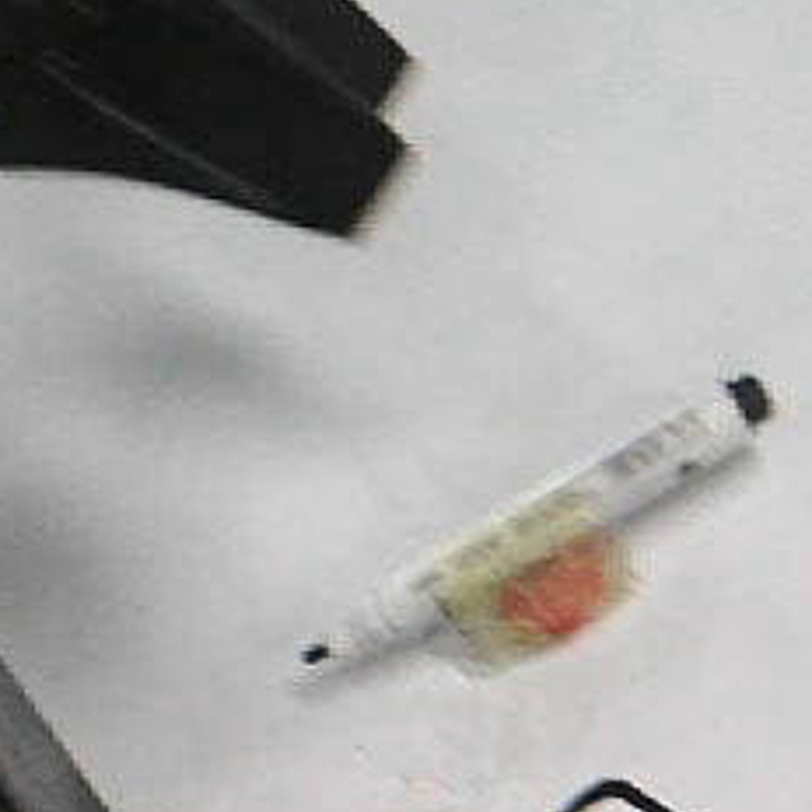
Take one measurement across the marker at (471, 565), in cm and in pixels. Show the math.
True span ≈ 13.8 cm
Endpoints: (307, 660), (768, 395)
Span in pixels = √((768 - 307)² + (660 - 395)²) = 532 px
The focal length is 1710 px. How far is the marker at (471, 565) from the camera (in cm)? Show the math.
Distance = focal length × true span / span in pixels = 1710 × 13.8 / 532 = 44.4 cm
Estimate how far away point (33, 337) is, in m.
0.560
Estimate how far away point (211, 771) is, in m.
0.457
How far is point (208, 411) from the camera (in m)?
0.513
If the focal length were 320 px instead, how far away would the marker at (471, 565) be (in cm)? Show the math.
Distance = focal length × true span / span in pixels = 320 × 13.8 / 532 = 8.3 cm
